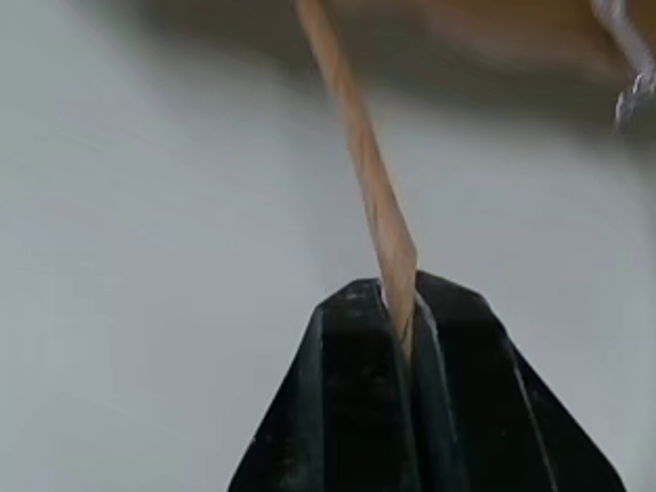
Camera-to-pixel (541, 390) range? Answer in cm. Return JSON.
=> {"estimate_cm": 7.2}
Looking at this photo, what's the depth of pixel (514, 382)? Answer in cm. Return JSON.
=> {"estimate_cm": 7.2}
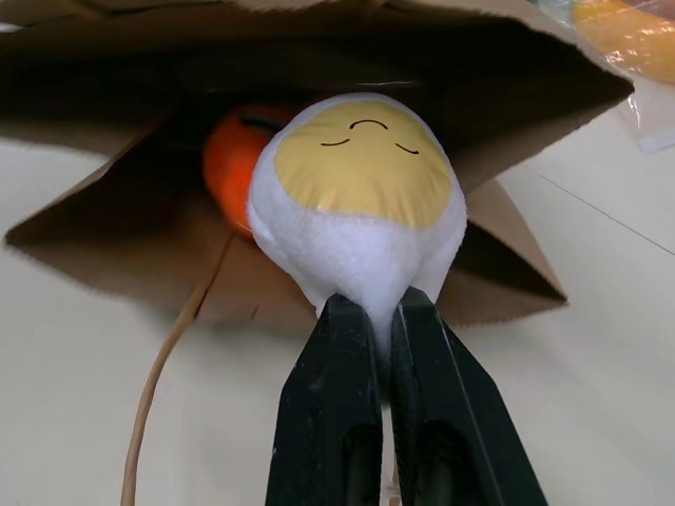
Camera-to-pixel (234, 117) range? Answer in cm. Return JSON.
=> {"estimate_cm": 16.7}
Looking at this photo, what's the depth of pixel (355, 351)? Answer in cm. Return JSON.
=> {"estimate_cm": 6.9}
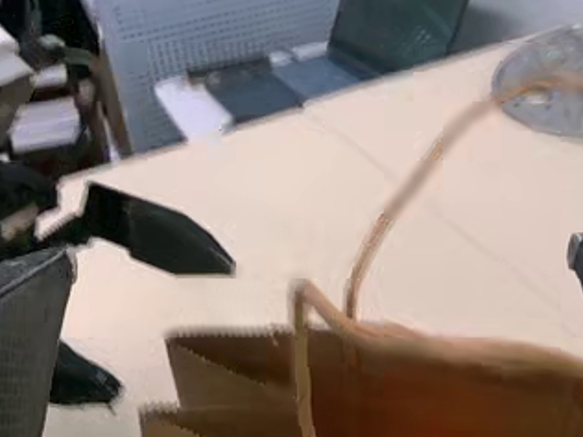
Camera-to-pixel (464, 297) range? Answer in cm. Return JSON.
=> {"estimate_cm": 48.6}
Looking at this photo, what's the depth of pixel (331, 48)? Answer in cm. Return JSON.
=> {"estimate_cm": 137.8}
